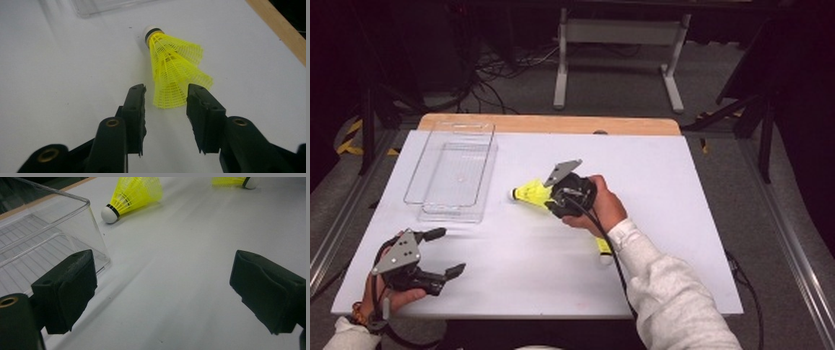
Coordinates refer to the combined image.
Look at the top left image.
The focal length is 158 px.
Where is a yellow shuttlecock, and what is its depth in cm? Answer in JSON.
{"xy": [173, 70], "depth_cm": 16.5}
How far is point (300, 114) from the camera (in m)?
0.23
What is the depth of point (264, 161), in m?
0.05
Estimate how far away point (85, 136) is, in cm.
16.3
